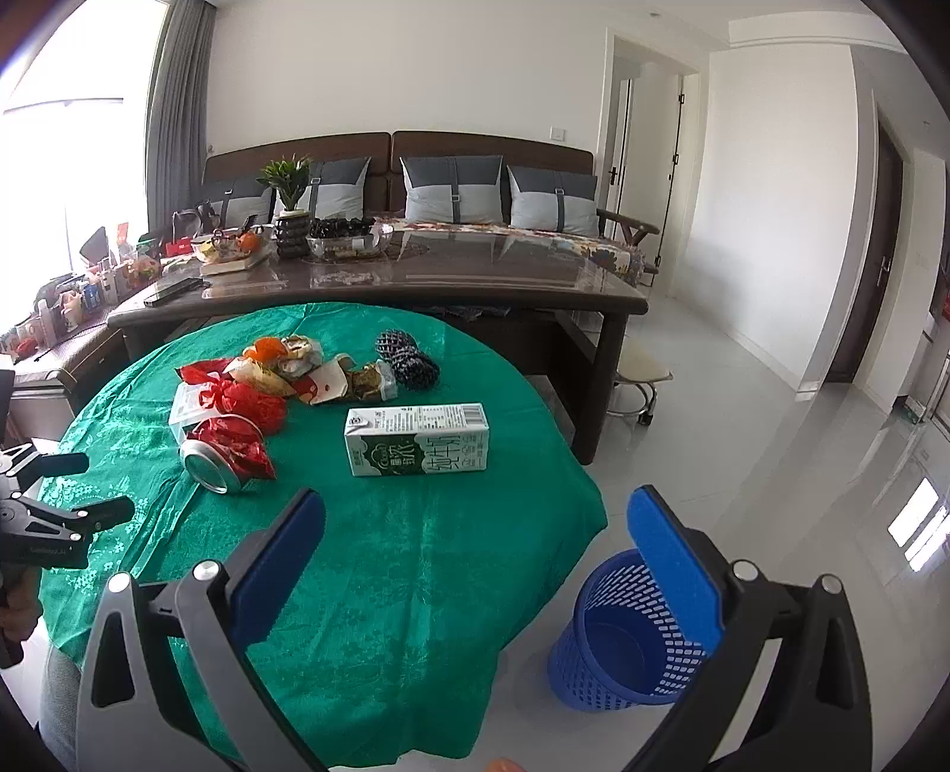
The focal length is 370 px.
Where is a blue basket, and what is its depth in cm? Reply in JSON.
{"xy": [621, 652], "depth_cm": 51.3}
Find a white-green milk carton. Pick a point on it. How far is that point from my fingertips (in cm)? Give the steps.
Where the fingertips would meet: pixel (476, 494), depth ≈ 12.9 cm
White-green milk carton: pixel (420, 438), depth ≈ 29.0 cm
Forward = object depth - fingertip depth = 29.0 - 12.9 = 16.1 cm
Right of the fingertips ≈ -4.4 cm
Down from the fingertips ≈ -0.1 cm
Distance = √(forward² + right² + down²) = √(16.1² + (-4.4)² + (-0.1)²) = 16.7 cm
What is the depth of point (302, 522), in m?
0.092
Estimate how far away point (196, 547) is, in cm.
20.4
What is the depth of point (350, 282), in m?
0.656
